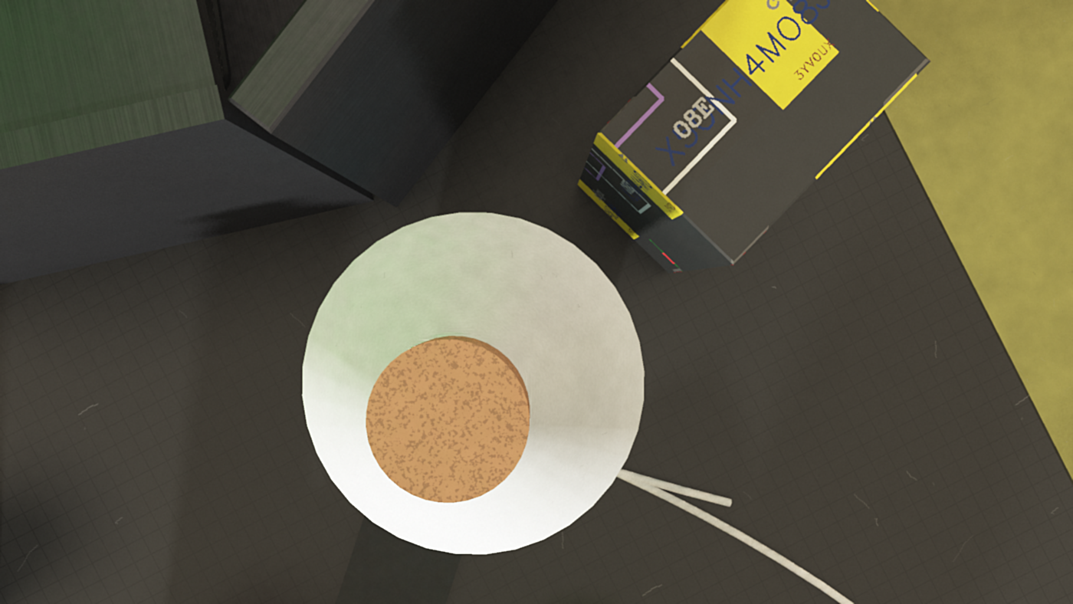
Q: Is distance camera to the box seen at (744,124) smaller than 50 centimetres? Write 1 for yes and 0 for no.
A: 1
Q: is the bottle seen at (473,382) behind the spot at (448,247) depth-wise
Write 1 for yes and 0 for no.
A: 0
Q: How far does the camera sit from the spot at (464,110)? [cm]
A: 48 centimetres
Q: Distance of the spot at (299,96) from the lens? [cm]
A: 26 centimetres
Q: Where along the depth axis is the spot at (432,497), counting from the camera? [cm]
A: 19 centimetres
Q: In this image, which is closer: the spot at (793,322) or the spot at (442,504)?
A: the spot at (442,504)
